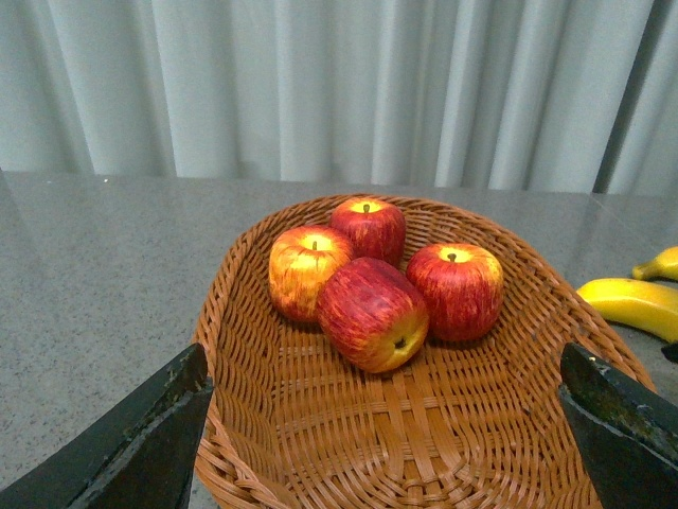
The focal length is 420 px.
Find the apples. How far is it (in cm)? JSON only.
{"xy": [371, 313], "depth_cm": 25.4}
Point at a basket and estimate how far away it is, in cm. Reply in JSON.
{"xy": [423, 444], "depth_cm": 23.9}
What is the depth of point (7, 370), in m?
0.302
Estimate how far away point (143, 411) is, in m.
0.073
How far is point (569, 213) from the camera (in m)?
0.572
